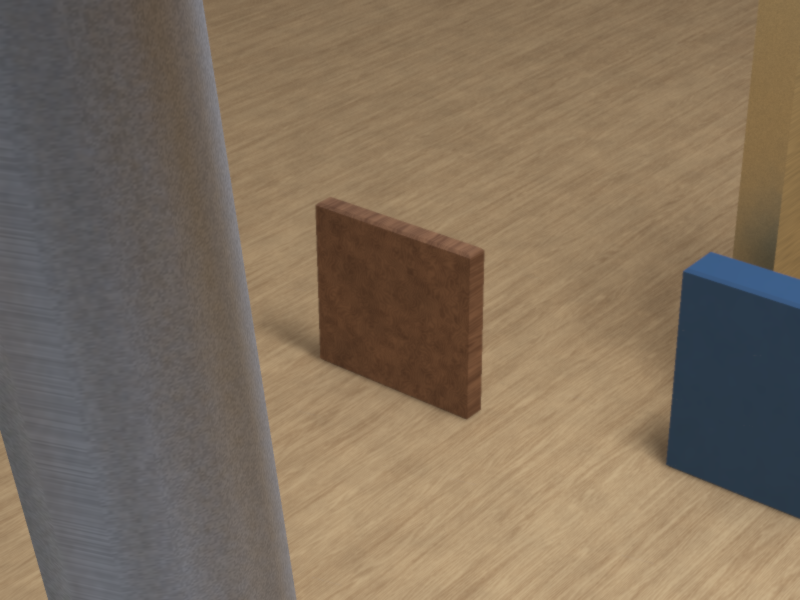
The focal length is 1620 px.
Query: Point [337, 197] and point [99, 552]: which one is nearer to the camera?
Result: Point [99, 552]
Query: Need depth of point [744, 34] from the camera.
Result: 3.619 m
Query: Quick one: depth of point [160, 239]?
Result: 0.291 m
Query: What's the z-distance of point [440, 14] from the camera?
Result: 3.754 m
